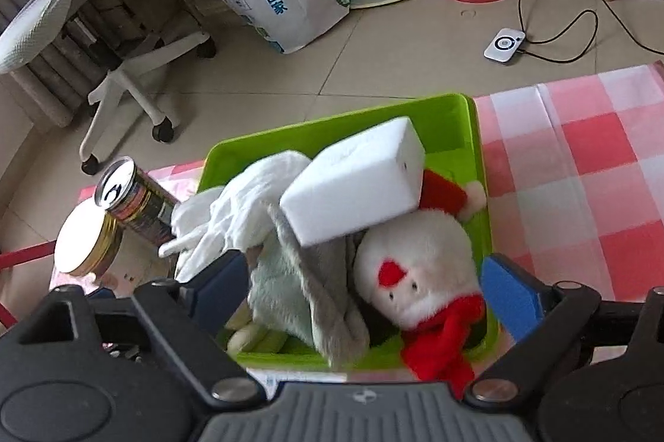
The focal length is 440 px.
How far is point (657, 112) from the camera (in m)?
0.337
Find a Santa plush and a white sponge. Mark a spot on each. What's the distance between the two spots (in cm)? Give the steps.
Santa plush: pixel (414, 267), depth: about 23.7 cm
White sponge: pixel (365, 179), depth: about 22.1 cm
Difference in the image plane: about 5.7 cm
Depth difference = 23.7 - 22.1 = 1.6 cm
Straight-line distance = sqrt(difference in the image plane^2 + depth difference^2) = sqrt(5.7^2 + 1.6^2) = 5.9 cm
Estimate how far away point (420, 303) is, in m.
0.233
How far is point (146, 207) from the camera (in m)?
0.351
